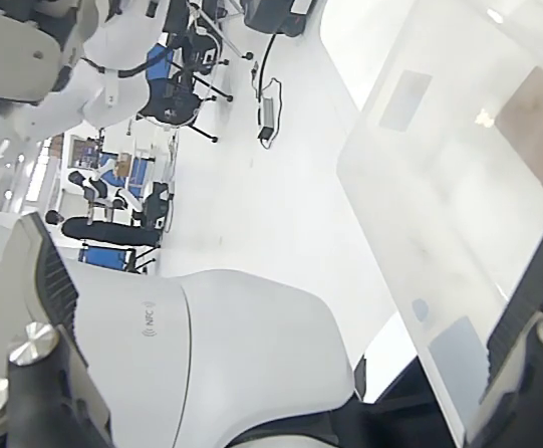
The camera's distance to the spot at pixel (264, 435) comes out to 49.9 cm.
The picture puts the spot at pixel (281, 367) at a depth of 50.6 cm.
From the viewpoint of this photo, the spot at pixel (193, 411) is 45.7 cm away.
